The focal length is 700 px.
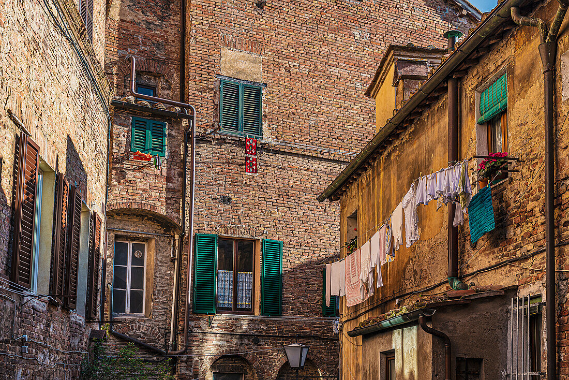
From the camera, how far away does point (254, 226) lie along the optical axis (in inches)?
652

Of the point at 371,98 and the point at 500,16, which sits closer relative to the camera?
the point at 500,16

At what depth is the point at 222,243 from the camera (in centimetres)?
1634

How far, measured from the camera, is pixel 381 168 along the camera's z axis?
13008mm

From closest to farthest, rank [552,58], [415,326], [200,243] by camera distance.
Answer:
[552,58], [415,326], [200,243]

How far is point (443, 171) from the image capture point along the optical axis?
8.85 metres

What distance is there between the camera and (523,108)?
809 cm

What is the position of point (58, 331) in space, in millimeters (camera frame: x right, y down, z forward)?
(-3311, 2070, 10258)

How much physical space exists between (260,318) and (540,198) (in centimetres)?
956

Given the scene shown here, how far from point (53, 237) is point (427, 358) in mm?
5376

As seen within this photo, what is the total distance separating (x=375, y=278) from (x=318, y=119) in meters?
6.15

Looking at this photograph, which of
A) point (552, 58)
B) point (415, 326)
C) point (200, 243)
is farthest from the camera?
point (200, 243)

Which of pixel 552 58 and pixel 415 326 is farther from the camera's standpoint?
pixel 415 326

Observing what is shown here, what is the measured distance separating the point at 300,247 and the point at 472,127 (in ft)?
27.1

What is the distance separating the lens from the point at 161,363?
1496 cm

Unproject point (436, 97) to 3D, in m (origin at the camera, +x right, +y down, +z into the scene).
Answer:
(2.26, -1.37, 10.42)

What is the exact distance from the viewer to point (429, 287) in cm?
1014

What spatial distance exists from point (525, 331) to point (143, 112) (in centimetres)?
1062

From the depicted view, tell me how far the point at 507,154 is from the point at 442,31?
1228cm

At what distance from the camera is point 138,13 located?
55.4 ft

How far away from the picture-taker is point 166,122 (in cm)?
1619

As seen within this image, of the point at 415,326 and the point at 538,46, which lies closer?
the point at 538,46

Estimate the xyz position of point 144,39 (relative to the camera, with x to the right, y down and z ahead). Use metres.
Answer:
(-3.35, -3.61, 16.77)
